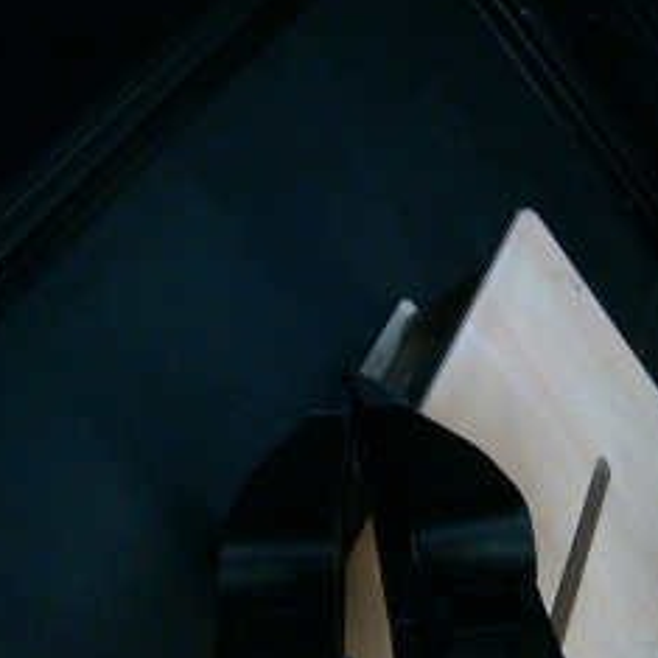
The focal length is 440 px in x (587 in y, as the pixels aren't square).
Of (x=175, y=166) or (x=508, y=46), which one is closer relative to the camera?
(x=175, y=166)

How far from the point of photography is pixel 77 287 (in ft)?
0.66

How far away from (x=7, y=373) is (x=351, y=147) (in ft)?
0.64

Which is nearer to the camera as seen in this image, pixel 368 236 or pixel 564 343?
pixel 564 343

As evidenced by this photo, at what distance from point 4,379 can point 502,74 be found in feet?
1.14

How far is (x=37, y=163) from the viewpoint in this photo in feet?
0.65

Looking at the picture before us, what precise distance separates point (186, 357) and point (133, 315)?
0.03m

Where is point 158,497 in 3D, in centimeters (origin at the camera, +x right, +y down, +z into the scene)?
(-7.6, 5.7, 19.8)

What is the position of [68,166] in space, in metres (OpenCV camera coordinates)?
(-0.120, -0.056, 0.204)

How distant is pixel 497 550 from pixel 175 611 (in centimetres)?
16.9

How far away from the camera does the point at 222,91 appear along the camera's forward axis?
24.2cm

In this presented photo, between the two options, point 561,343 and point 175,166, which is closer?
point 561,343

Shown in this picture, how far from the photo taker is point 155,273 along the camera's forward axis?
21.4cm

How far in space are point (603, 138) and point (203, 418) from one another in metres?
0.36

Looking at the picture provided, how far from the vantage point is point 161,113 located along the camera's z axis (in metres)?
0.23

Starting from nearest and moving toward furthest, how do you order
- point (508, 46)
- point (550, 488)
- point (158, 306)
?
1. point (550, 488)
2. point (158, 306)
3. point (508, 46)

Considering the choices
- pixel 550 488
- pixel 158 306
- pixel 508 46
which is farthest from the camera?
pixel 508 46

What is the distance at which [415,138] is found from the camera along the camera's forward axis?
289mm

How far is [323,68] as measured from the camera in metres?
0.27

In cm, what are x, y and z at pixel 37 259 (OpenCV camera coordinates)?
(-12.8, -2.3, 19.6)

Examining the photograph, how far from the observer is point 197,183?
0.23 meters

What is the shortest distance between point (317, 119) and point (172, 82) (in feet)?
0.27

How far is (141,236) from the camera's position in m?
0.21
